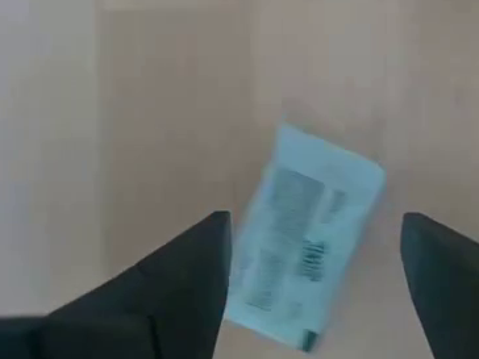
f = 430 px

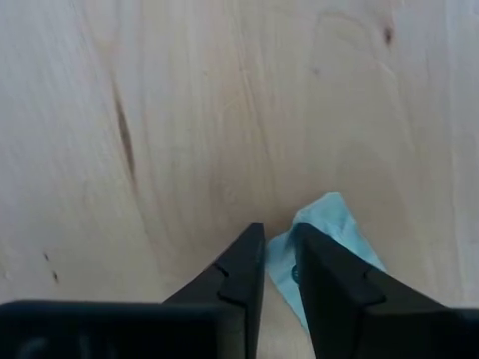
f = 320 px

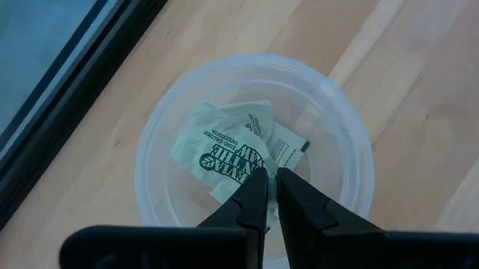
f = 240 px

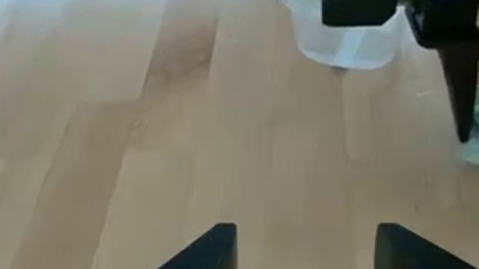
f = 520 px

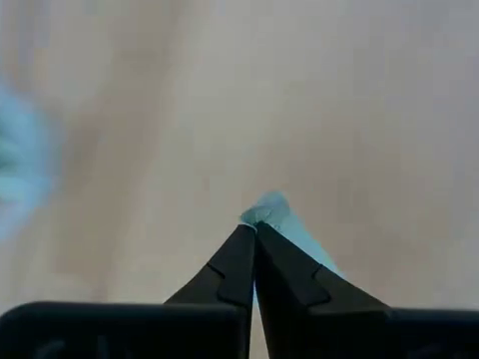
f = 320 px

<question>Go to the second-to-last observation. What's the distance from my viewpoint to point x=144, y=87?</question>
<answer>Depth: 37.8 centimeters.</answer>
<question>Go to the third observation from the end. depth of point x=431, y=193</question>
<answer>13.6 centimeters.</answer>
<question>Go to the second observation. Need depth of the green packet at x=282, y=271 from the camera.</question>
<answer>Close to 10.2 centimeters.</answer>
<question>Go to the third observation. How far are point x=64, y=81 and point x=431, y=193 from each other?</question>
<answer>My estimate is 26.7 centimeters.</answer>
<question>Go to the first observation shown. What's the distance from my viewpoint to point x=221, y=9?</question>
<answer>Close to 12.4 centimeters.</answer>
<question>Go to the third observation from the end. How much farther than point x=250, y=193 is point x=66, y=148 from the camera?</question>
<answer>11.9 centimeters farther.</answer>
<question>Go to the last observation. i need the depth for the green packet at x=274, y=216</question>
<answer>Looks like 20.3 centimeters.</answer>
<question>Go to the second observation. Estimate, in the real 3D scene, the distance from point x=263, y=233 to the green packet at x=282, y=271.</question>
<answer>Estimated: 1.5 centimeters.</answer>
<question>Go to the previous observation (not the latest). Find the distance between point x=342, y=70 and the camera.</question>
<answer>Looks like 36.5 centimeters.</answer>
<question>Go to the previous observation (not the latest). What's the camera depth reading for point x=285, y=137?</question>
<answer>That's 32.8 centimeters.</answer>
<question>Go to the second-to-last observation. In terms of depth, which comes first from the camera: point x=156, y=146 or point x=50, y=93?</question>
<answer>point x=156, y=146</answer>
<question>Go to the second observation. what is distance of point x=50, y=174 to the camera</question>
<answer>Looks like 9.8 centimeters.</answer>
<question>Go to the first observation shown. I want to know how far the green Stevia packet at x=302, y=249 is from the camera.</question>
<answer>That's 12.5 centimeters.</answer>
